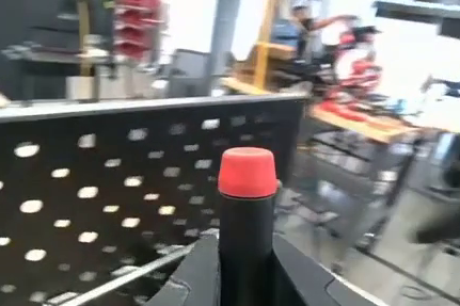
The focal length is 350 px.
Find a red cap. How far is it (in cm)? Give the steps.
Location: (249, 173)
Edges: (219, 173), (275, 173)
Size in pixels = 275 - 219 = 56 px
Real size: about 1.4 cm
Distance = focal length * real size / size in pixels = 350 * 1.4 / 56 = 8.7 cm
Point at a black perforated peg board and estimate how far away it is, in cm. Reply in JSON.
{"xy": [31, 214], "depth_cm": 14.3}
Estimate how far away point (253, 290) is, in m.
0.089
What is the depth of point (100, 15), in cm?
231.7
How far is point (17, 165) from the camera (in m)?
0.130
